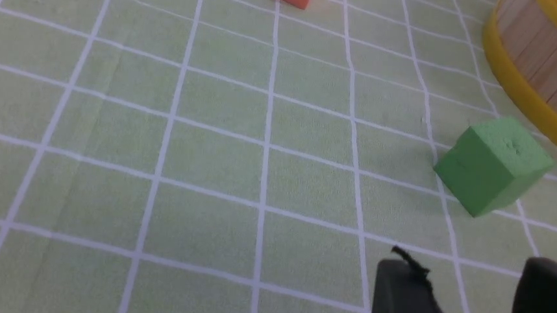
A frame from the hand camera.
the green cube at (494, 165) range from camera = 29 centimeters
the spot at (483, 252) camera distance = 29 centimeters
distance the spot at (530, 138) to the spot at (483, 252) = 7 centimeters
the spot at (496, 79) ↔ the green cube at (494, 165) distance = 14 centimeters
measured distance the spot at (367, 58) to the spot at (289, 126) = 10 centimeters
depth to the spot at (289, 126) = 30 centimeters
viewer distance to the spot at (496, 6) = 46 centimeters
